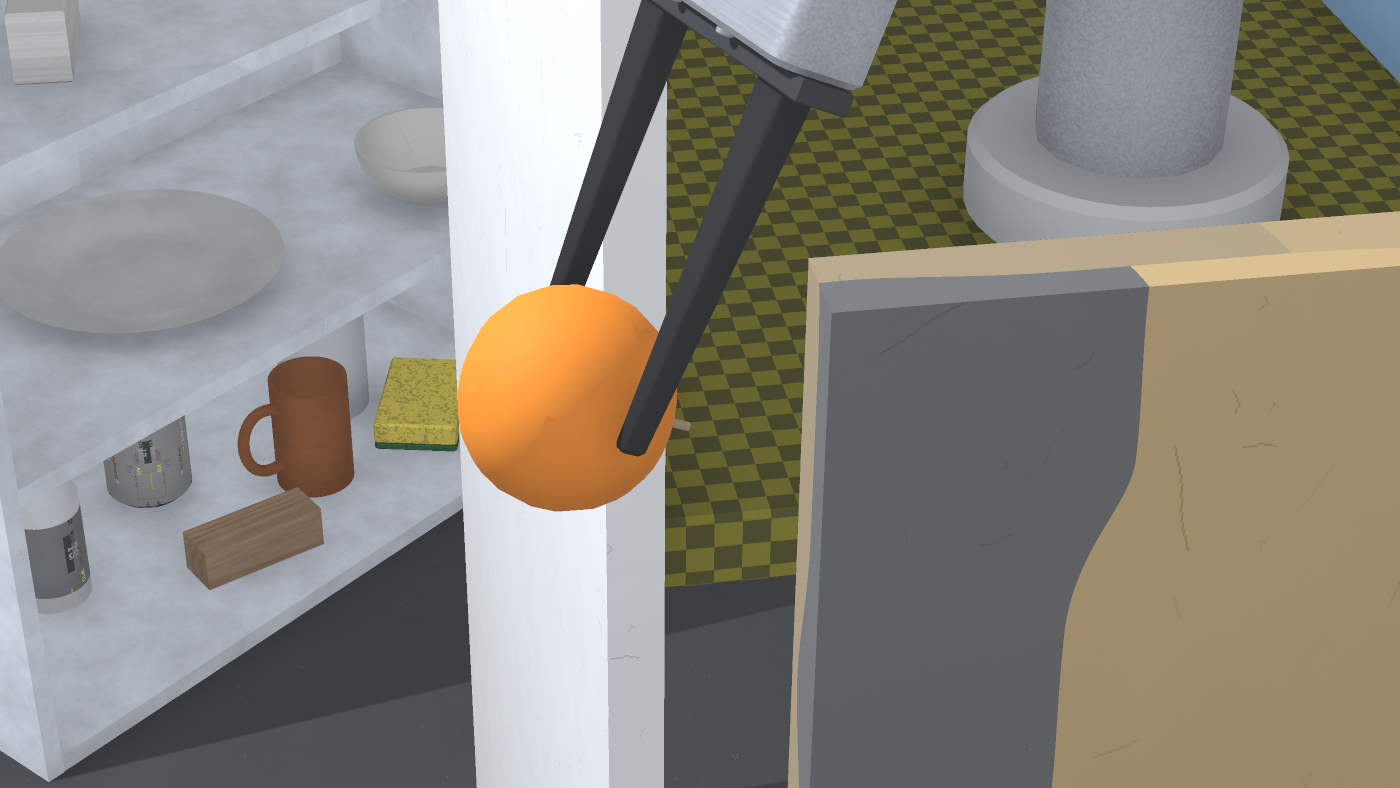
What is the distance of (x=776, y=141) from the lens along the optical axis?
2.040 feet

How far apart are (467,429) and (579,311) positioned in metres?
0.044

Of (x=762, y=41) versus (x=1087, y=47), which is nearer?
(x=762, y=41)

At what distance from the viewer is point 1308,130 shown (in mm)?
1121

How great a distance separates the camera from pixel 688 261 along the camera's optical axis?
64.1cm

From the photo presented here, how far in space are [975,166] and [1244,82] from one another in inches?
7.68

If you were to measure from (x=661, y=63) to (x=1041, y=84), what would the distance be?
370 mm

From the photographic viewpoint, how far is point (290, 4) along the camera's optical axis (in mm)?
1860

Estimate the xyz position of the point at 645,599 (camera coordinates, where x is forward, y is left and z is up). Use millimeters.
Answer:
(874, 19, -71)

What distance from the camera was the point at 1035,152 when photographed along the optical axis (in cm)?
102.5

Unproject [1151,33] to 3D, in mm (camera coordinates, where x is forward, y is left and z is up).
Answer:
(973, -173, 138)

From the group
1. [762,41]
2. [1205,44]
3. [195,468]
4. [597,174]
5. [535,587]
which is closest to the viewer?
[762,41]

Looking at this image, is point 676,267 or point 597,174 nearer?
point 597,174

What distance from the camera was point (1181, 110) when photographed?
39.10 inches

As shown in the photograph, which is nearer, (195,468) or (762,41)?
(762,41)

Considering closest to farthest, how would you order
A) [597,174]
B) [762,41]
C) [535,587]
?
[762,41]
[597,174]
[535,587]

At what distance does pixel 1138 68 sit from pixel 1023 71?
18.8 cm

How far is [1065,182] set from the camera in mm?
1004

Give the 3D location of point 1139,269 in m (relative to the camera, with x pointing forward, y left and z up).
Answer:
(0.474, -0.082, 0.023)

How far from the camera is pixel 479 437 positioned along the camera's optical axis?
2.182 ft

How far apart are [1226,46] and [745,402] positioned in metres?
0.241

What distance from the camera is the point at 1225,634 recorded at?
0.519 metres
